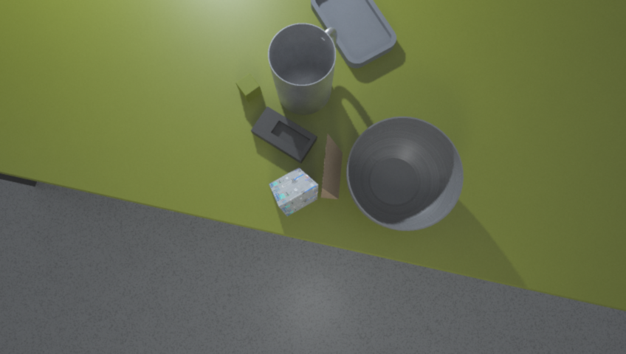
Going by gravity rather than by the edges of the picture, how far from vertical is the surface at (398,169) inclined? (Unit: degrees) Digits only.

90

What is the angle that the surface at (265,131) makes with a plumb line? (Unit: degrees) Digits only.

90

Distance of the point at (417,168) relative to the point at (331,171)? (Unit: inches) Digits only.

5.3

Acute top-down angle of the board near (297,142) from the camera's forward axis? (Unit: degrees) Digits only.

58

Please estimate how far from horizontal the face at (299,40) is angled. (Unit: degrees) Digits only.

89

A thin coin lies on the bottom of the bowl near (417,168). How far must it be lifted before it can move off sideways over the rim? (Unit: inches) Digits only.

2.6

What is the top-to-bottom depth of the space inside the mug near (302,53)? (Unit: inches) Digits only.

4.0

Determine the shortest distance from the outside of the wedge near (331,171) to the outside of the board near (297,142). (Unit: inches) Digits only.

0.8

